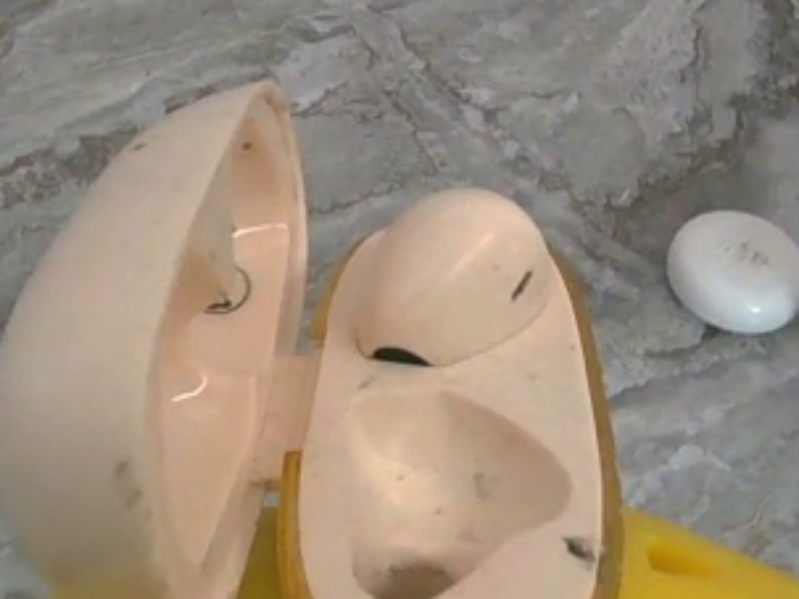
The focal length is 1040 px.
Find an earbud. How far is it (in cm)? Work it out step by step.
Position in the image: (460, 273)
Opposite edges: (355, 325), (539, 233)
Size in pixels = √((539 − 355)² + (325 − 233)²) = 206 px
Actual size ≈ 1.7 cm
Distance from the camera = focal length × actual size ÷ size in pixels = 1040 × 1.7 ÷ 206 = 8.6 cm
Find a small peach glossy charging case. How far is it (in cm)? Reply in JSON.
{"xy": [431, 444], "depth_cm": 7.3}
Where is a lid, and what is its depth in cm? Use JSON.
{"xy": [148, 391], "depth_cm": 5.6}
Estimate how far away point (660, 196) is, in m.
0.410
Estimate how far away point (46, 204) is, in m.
0.379
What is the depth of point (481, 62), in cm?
46.3
